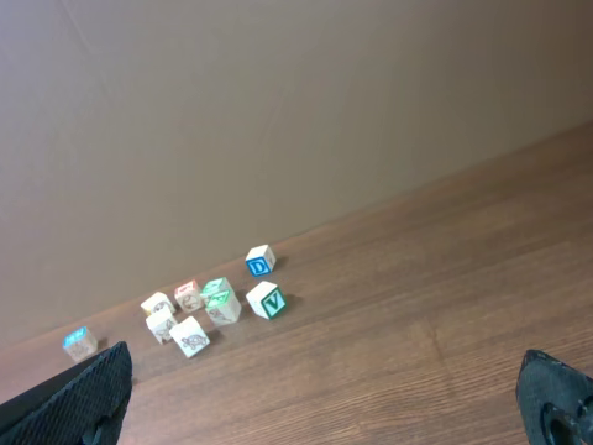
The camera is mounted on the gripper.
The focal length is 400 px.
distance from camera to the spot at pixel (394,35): 0.519 m
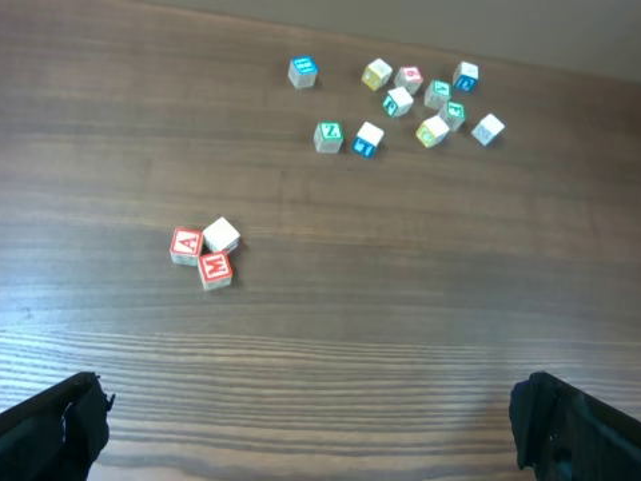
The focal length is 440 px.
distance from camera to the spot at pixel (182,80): 0.593 m
